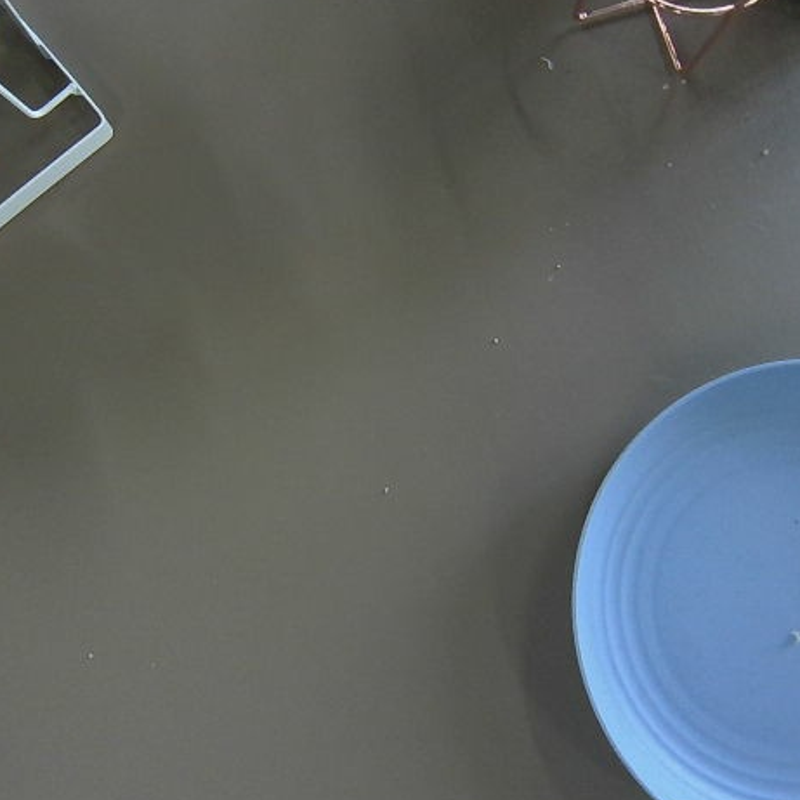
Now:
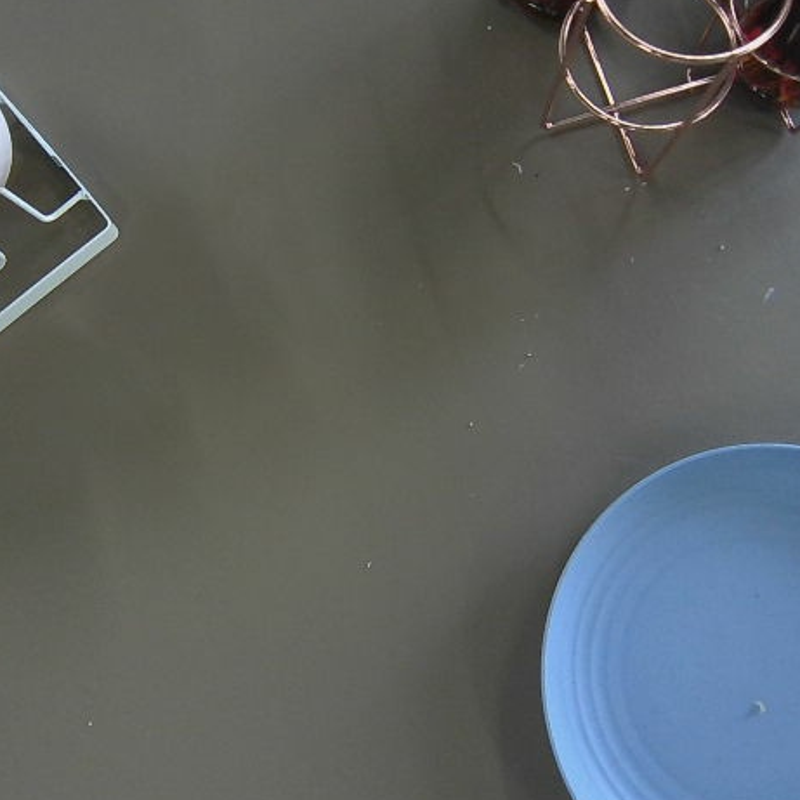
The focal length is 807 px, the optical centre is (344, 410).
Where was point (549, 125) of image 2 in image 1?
[582, 16]
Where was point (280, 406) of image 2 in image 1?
[290, 322]
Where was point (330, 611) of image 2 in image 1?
[345, 538]
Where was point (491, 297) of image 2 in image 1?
[519, 204]
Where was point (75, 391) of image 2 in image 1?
[68, 304]
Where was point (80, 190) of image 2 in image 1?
[70, 83]
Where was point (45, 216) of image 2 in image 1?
[33, 111]
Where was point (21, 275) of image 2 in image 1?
[8, 177]
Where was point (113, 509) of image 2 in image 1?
[112, 431]
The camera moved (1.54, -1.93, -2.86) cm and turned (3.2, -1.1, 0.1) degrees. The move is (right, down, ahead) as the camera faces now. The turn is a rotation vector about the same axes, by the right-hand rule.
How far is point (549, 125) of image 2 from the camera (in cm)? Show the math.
In image 1: (582, 16)
Lens distortion: small
With the camera's turn undone = (582, 16) rotated by (-3.2, 1.1, -0.1) degrees = (592, 68)
Parallax in y = 68 - 125 = -57 px
Pixels from centre = 68 - 410 = -342 px
Depth = (focal length * move down - pixels from centre * move ahead) / parallax = (807 * (-1.93) - (-342) * (-2.86)) / (-57) = (-1557.51 - 978.12) / (-57) = -2535.63 / (-57) = 44.5 cm
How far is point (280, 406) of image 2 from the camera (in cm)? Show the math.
In image 1: (290, 322)
Lens distortion: small
With the camera's turn undone = (290, 322) rotated by (-3.2, 1.1, -0.1) degrees = (306, 368)
Parallax in y = 368 - 406 = -38 px
Pixels from centre = 368 - 410 = -42 px
Depth = (focal length * move down - pixels from centre * move ahead) / parallax = (807 * (-1.93) - (-42) * (-2.86)) / (-38) = (-1557.51 - 120.12) / (-38) = -1677.63 / (-38) = 44.1 cm
